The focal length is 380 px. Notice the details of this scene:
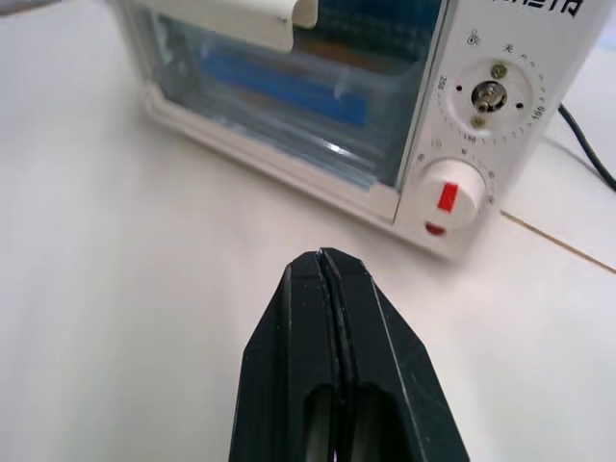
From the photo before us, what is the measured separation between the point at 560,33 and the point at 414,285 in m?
0.165

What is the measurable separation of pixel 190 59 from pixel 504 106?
0.888 feet

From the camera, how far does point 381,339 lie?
0.208 feet

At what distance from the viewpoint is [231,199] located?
328 millimetres

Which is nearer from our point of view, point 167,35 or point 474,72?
point 474,72

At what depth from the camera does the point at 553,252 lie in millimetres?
276

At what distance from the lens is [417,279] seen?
0.265m

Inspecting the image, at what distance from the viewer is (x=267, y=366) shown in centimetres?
6.2

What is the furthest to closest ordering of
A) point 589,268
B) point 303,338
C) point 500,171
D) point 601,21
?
point 589,268
point 500,171
point 601,21
point 303,338

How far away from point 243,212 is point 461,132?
18.2 centimetres

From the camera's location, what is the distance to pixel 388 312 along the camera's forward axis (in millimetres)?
70

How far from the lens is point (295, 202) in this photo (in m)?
0.320

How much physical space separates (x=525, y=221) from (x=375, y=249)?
121 millimetres

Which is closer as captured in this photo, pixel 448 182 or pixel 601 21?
pixel 601 21

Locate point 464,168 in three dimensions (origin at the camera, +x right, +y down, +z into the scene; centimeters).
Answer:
(8.8, -3.3, 20.5)

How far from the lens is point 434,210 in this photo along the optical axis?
22.8cm

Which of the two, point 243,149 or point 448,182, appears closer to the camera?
point 448,182

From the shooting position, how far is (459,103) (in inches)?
7.46

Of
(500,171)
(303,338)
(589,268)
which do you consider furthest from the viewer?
(589,268)

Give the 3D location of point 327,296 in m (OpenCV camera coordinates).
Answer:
(0.005, 0.013, 0.072)

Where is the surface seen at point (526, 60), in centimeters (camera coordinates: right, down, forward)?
(9.5, -7.2, 16.0)
